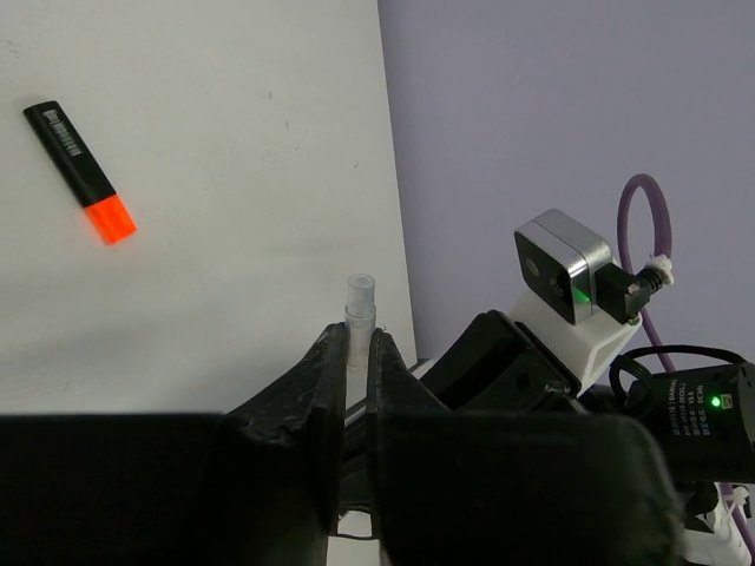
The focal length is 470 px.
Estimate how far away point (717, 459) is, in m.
0.215
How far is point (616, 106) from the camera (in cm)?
64.7
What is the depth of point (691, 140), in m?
0.611
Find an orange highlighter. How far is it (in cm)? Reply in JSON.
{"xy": [81, 172], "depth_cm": 33.2}
